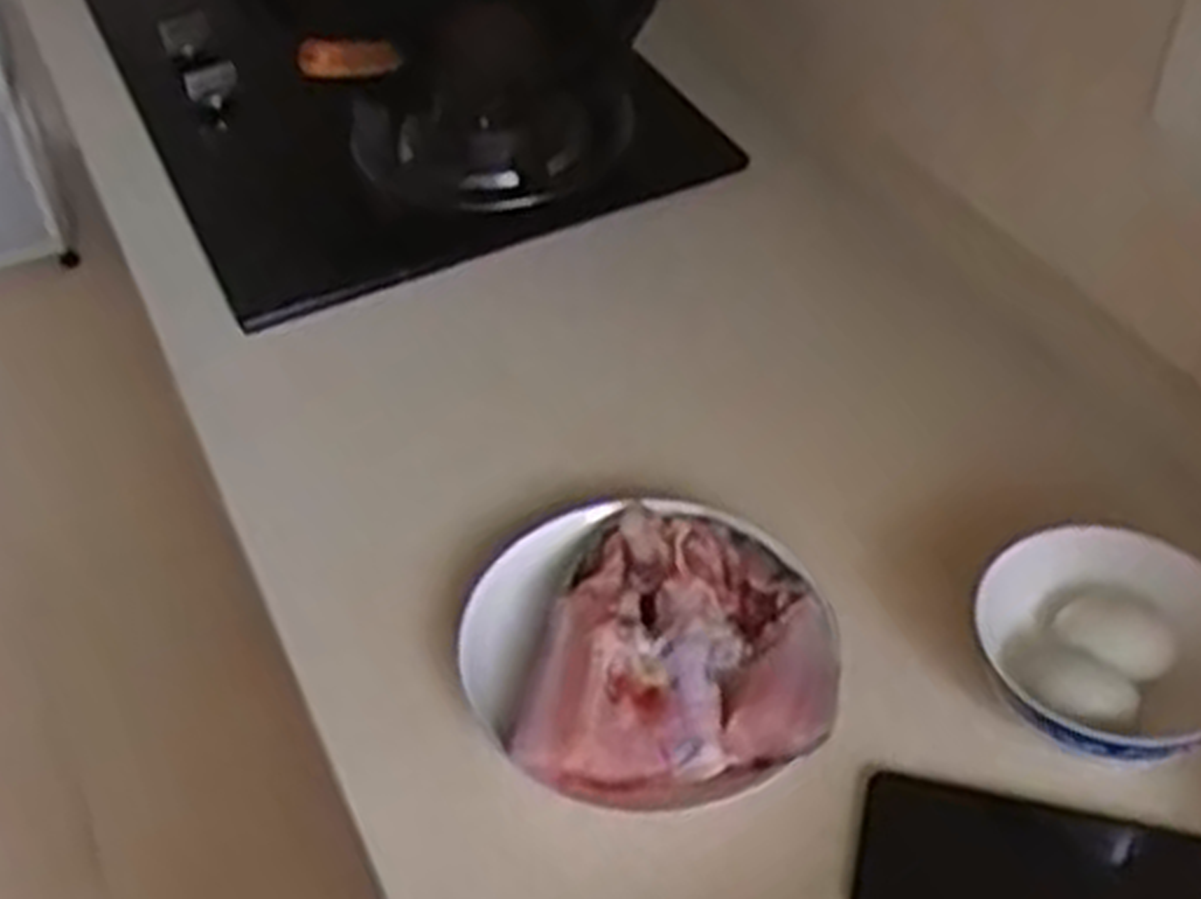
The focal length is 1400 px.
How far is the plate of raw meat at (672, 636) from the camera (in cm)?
74.2
